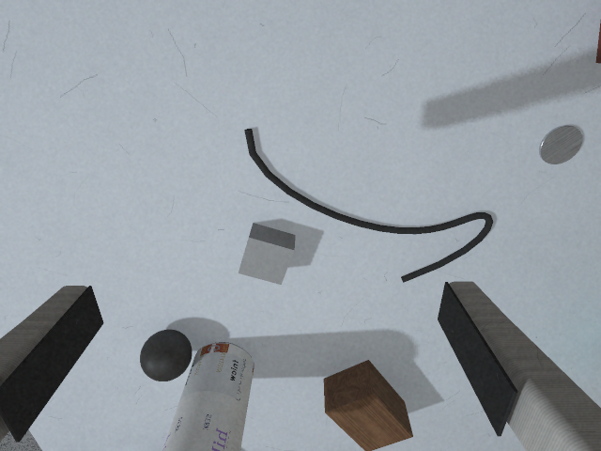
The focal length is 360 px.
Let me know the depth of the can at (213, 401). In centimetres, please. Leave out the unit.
25.7
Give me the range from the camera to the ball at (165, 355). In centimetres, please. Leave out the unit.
27.1
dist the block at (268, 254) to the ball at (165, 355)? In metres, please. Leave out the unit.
0.119
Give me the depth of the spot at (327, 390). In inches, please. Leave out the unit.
12.4
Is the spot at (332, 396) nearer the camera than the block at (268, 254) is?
no
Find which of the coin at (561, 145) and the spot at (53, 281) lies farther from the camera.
spot at (53, 281)
